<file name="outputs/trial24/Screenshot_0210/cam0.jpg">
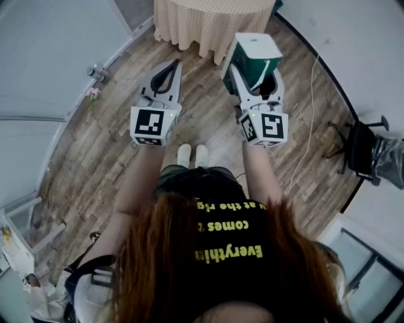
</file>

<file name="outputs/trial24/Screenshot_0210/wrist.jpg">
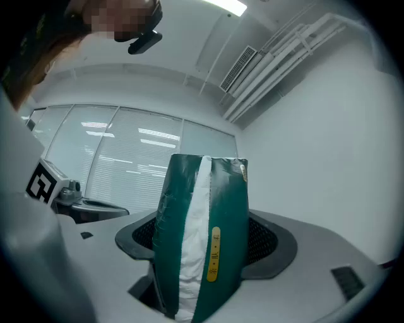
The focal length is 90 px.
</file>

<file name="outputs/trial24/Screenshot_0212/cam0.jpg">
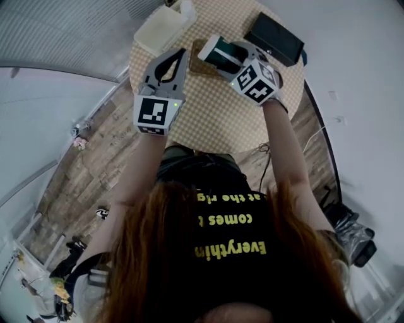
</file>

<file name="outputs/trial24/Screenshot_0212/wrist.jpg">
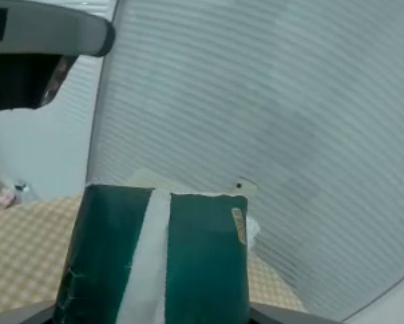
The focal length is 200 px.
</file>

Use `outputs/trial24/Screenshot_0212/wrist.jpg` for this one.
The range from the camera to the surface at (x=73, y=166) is two feet.
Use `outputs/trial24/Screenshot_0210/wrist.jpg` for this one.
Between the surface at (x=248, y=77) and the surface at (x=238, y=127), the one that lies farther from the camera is the surface at (x=238, y=127).
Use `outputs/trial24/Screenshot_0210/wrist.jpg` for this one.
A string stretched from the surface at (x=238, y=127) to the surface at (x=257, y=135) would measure two feet.
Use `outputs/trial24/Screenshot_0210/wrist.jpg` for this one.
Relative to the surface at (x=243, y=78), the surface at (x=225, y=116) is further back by two feet.
